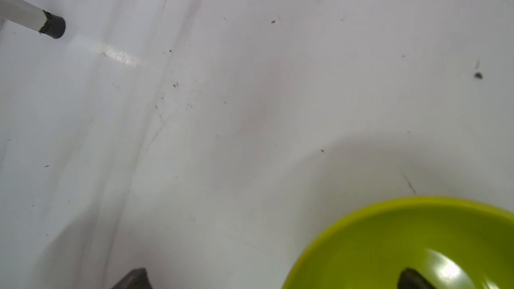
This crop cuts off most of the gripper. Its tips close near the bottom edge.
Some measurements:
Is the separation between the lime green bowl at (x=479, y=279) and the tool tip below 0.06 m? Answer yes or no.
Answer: No.
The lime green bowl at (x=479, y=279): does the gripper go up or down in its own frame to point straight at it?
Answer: Down.
